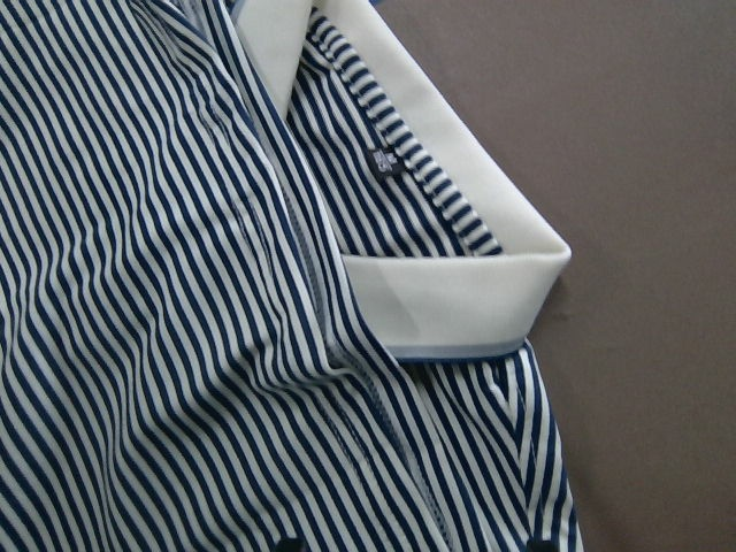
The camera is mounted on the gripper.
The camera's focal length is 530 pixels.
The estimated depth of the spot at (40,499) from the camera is 21.7 centimetres.
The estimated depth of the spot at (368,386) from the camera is 20.6 centimetres.
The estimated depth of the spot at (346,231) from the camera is 22.1 centimetres.
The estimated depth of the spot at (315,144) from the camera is 23.1 centimetres.
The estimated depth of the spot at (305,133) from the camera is 23.2 centimetres.
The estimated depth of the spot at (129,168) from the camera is 23.7 centimetres.
